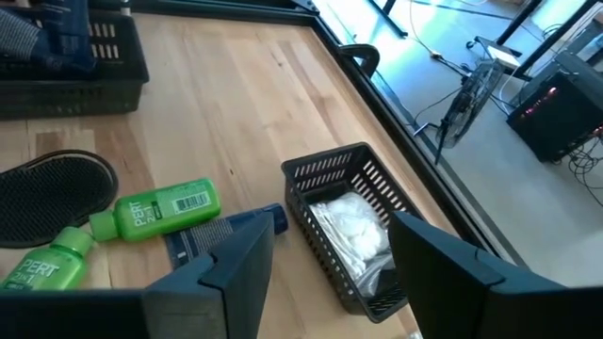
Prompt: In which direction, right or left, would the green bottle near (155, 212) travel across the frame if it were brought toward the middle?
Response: right

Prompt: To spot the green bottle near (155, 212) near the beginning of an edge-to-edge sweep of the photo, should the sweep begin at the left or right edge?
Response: left

